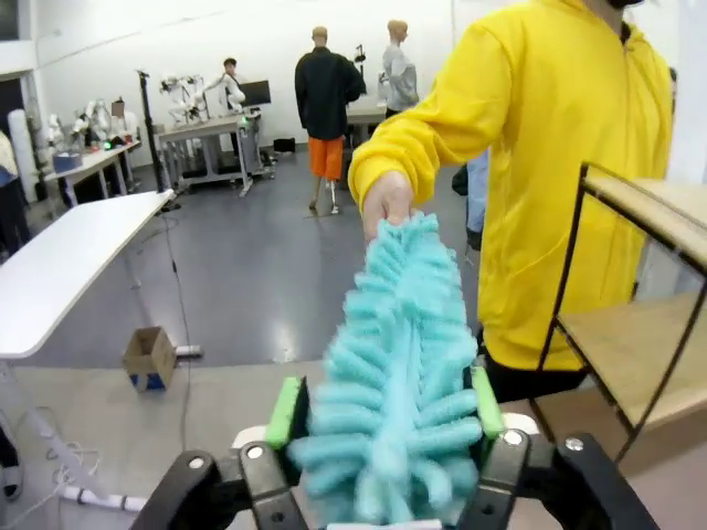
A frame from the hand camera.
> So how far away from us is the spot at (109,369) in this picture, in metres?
Looks like 1.95 meters.
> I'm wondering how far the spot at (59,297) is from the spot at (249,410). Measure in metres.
1.04 meters
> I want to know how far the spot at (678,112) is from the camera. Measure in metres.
That's 1.40 meters.
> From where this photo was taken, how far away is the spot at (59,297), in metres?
0.89 meters or so.
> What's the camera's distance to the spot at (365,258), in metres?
I'd say 2.97 meters.
